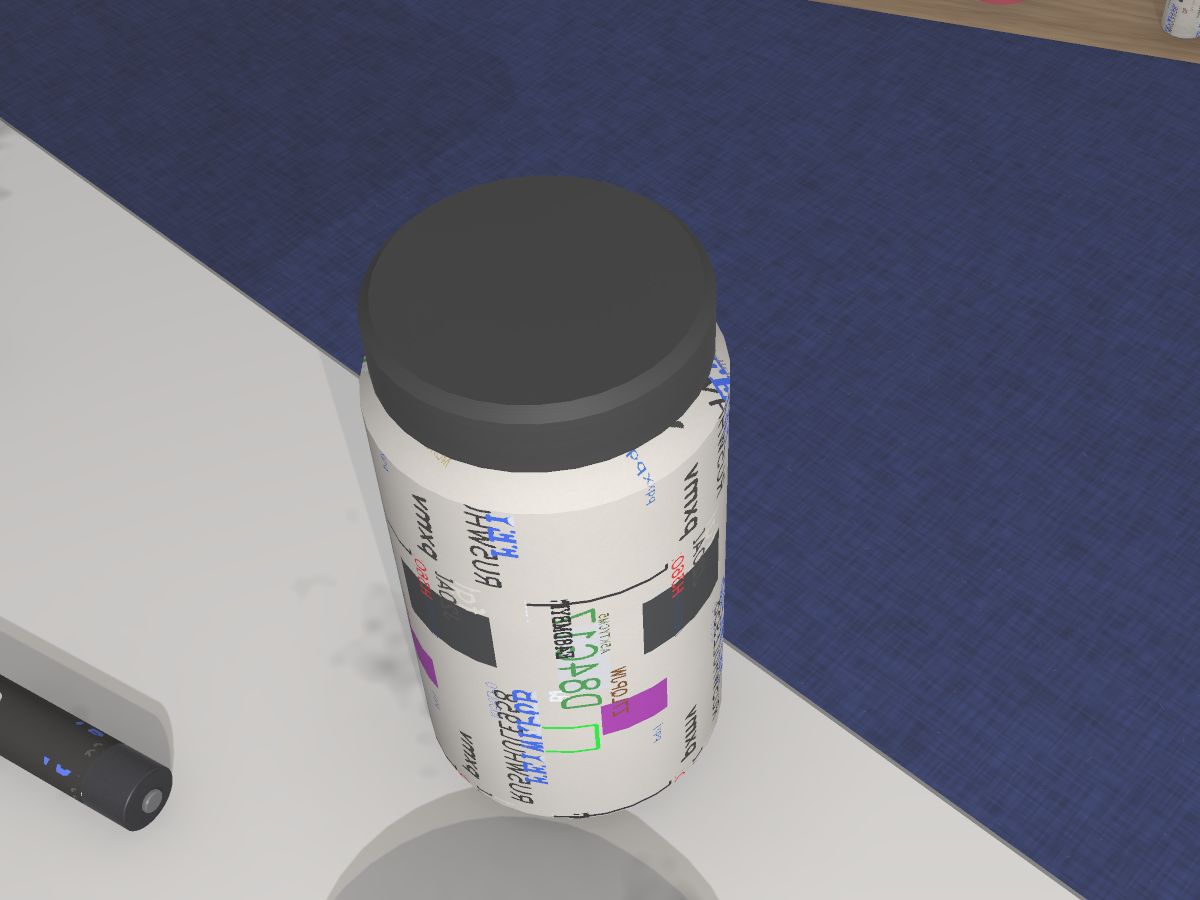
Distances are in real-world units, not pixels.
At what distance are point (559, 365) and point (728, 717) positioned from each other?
126 millimetres

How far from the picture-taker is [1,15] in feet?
6.938

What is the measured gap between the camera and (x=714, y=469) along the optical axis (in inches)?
10.60

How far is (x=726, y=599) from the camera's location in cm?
144.4

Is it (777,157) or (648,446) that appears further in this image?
(777,157)

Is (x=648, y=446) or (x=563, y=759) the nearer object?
(x=648, y=446)

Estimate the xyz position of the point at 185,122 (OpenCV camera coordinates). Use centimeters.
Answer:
(-50.0, -39.5, 194.5)

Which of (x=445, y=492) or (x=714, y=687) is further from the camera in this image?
(x=714, y=687)

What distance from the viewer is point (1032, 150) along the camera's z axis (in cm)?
184.3

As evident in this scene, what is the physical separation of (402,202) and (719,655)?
156.2cm

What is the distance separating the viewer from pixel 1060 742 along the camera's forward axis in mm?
1334

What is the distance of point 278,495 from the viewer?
39.0 centimetres

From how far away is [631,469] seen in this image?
0.252m

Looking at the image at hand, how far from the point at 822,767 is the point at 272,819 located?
11.4 cm

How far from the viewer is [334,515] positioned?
385mm

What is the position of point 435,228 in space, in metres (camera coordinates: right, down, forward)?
(-0.027, -0.036, 0.265)

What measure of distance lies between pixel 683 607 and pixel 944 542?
1230 millimetres
